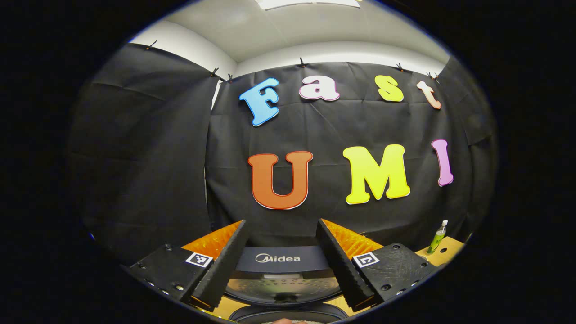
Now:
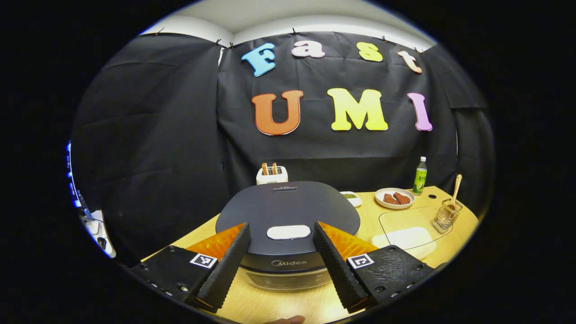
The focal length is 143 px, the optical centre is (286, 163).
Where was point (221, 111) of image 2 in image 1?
[211, 170]
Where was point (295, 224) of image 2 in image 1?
out of view
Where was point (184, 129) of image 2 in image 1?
[166, 189]
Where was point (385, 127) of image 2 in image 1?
[407, 191]
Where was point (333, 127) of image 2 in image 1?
[348, 200]
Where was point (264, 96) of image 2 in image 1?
[264, 156]
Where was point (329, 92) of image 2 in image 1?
[345, 152]
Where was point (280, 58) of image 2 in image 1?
[284, 101]
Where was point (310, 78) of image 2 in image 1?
[321, 132]
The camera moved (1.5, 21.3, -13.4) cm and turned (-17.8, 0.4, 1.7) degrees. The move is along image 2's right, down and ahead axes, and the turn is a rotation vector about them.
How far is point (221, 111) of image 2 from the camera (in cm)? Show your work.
In image 1: (211, 170)
Lens distortion: too large to triangulate
Depth by eye: about 79.3 cm
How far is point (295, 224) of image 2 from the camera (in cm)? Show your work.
In image 1: out of view, so can't triangulate
Depth by eye: about 15.7 cm
